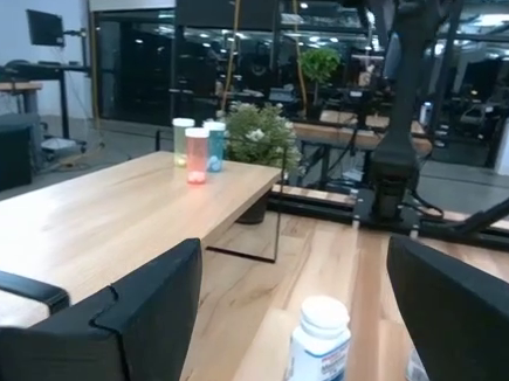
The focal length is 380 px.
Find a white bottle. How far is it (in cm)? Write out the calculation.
Pixel: (320, 341)
Opposite edges: (292, 342), (346, 350)
Span in pixels = √((346 − 292)² + (350 − 342)²) = 55 px
Physical span ≈ 4.7 cm
Distance = focal length × physical span / span in pixels = 380 × 4.7 / 55 = 32.5 cm
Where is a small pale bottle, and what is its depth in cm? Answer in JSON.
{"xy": [181, 122], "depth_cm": 48.9}
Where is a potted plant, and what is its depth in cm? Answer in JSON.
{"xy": [260, 145], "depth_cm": 63.0}
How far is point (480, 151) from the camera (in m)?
4.66
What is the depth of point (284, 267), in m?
0.57
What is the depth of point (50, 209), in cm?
33.2
